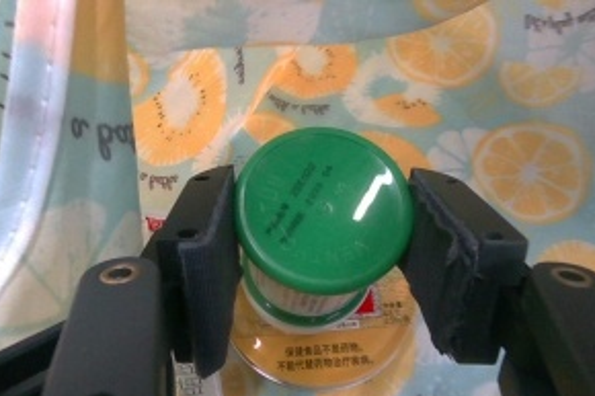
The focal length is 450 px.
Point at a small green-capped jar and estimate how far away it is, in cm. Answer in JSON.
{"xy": [323, 189], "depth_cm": 9.1}
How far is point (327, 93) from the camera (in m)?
0.213
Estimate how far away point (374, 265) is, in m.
0.085
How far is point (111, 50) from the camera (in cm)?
6.6
